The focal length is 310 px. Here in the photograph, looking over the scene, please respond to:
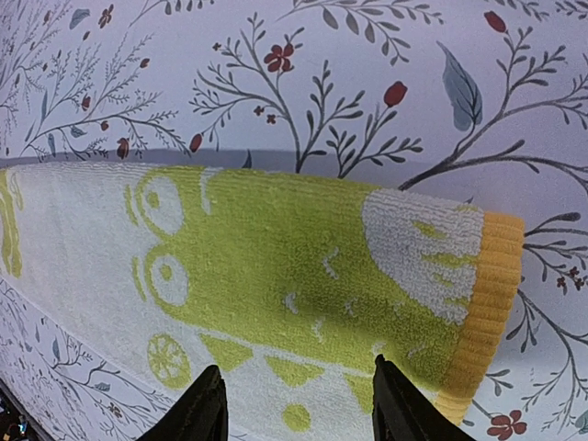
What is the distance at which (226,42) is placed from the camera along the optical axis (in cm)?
12.0

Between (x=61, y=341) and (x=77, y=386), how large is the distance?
4.5 cm

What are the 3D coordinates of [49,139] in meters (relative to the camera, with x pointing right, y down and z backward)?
(-0.187, -0.060, -0.181)

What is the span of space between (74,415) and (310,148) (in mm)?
350

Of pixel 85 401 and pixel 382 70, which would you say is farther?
pixel 85 401

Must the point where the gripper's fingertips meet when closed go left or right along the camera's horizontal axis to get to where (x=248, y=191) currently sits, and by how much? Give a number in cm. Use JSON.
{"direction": "left", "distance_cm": 1.8}

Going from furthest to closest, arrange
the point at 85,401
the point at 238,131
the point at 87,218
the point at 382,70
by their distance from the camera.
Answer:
the point at 85,401, the point at 87,218, the point at 238,131, the point at 382,70

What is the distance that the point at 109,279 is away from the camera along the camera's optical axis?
0.153 meters

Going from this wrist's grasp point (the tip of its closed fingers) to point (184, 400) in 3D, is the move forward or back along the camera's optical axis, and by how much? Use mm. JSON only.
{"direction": "back", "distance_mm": 24}

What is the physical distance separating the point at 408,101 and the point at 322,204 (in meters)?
0.047

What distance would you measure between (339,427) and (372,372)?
0.034 meters

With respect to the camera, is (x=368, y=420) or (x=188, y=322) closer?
(x=368, y=420)

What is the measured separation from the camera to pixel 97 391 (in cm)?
19.2

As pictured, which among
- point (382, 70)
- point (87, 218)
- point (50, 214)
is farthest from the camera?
point (50, 214)

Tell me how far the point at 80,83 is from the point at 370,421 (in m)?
0.252

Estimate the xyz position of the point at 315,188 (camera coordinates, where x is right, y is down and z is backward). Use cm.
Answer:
(0.7, -1.0, -10.2)

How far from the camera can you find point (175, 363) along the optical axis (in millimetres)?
142

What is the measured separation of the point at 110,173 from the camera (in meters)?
0.138

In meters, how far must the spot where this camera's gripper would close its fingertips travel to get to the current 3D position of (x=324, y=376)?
0.025

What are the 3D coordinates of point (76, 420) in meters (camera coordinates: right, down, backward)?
(-0.232, 0.214, -0.227)

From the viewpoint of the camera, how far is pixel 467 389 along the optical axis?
88 millimetres

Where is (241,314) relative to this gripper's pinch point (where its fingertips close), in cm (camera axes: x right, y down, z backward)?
(-2.4, -1.3, -3.0)

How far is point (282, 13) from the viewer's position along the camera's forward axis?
110 mm

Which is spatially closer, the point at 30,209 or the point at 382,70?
the point at 382,70

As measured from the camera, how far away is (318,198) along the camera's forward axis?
0.334 feet

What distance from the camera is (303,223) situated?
10.6 centimetres

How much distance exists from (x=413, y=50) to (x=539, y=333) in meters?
0.113
